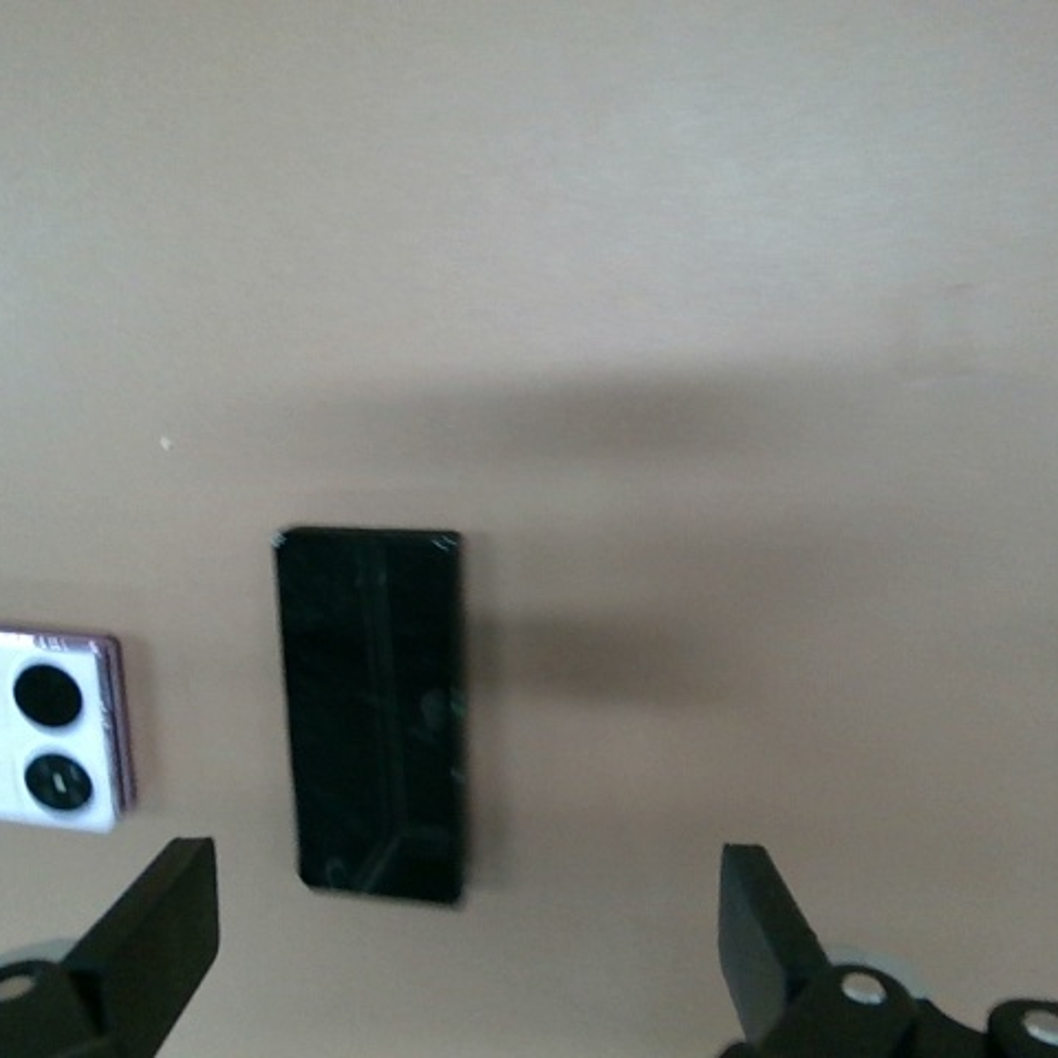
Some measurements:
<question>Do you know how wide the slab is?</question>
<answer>7.2cm</answer>
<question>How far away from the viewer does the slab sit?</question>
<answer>33.1cm</answer>
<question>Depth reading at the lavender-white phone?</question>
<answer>35.2cm</answer>
